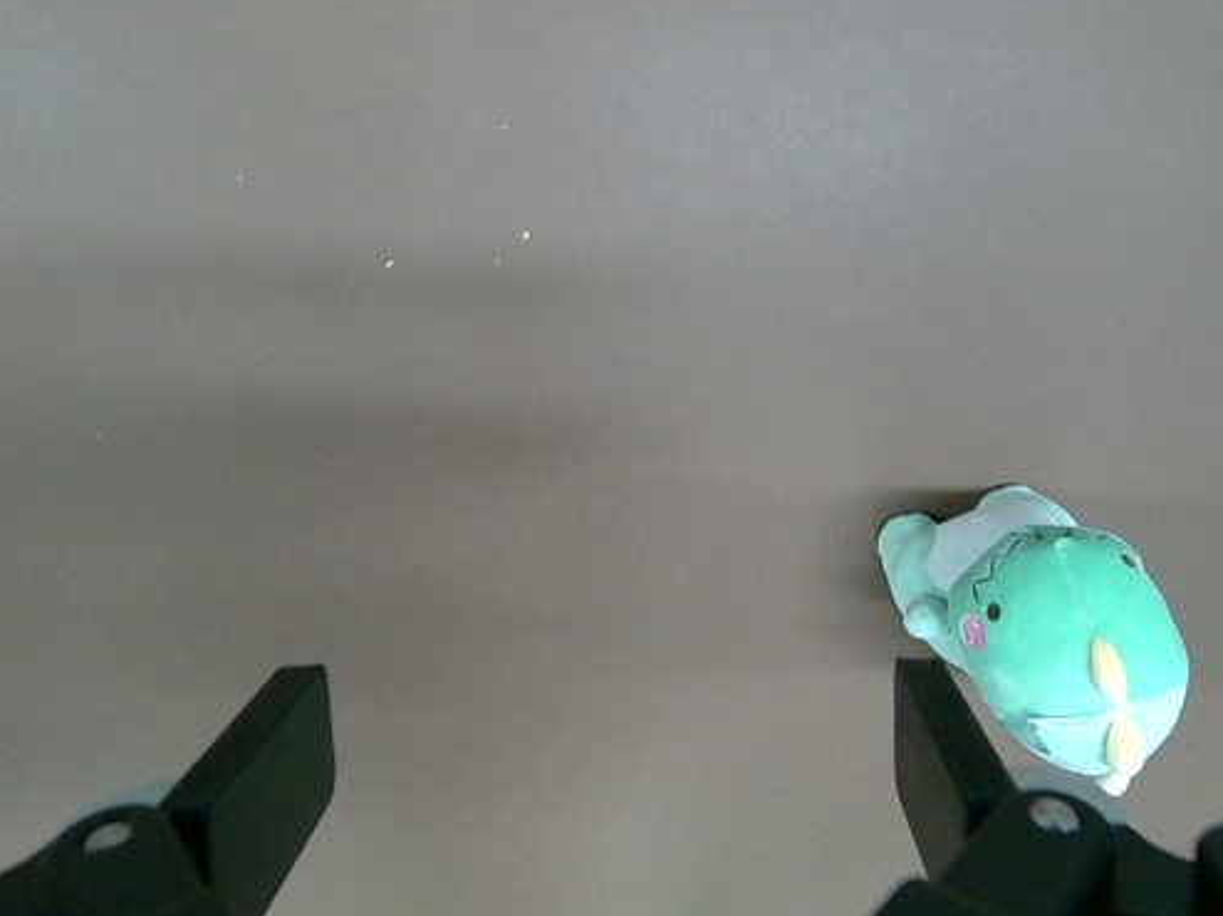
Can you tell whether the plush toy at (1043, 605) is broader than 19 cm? No
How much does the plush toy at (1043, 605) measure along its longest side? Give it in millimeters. Based on the photo, the length of the plush toy at (1043, 605) is estimated at 155 mm.
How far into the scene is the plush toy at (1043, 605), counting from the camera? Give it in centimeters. The plush toy at (1043, 605) has a depth from the camera of 42.7 cm.
